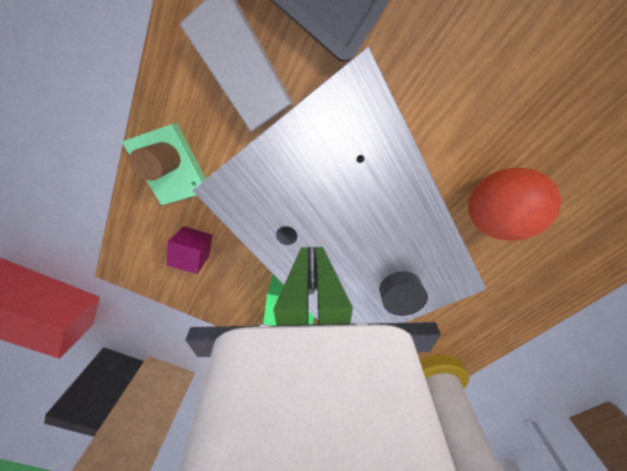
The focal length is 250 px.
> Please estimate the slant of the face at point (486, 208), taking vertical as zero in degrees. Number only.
24
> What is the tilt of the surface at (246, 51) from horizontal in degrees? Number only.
0
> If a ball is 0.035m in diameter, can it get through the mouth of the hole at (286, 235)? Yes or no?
No.
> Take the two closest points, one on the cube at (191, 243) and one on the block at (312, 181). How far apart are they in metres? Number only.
0.075
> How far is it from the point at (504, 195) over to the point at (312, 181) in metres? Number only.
0.162
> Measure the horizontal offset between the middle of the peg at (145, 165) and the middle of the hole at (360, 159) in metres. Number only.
0.178
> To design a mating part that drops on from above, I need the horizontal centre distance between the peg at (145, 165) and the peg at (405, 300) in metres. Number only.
0.245
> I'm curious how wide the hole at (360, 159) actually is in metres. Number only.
0.006
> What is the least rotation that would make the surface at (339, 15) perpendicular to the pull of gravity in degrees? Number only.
0
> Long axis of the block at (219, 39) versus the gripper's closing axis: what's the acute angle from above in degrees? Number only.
60
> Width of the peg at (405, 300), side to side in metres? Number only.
0.038
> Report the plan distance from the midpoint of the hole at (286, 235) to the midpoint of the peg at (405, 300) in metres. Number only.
0.113
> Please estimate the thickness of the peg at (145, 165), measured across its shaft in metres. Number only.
0.028
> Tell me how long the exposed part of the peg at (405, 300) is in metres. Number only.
0.016
